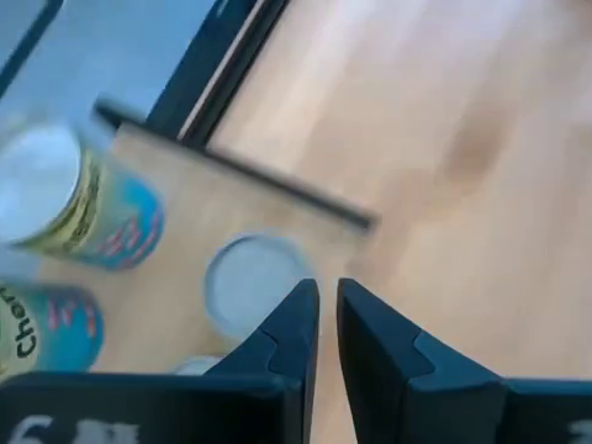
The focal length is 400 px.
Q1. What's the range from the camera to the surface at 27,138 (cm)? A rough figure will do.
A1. 19 cm

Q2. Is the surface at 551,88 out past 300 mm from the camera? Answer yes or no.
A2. yes

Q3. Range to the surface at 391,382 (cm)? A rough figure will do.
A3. 6 cm

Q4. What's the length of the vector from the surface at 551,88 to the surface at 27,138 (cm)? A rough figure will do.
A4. 48 cm

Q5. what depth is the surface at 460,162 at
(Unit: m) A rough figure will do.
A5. 0.42 m

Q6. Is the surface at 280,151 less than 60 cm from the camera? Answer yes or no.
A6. yes

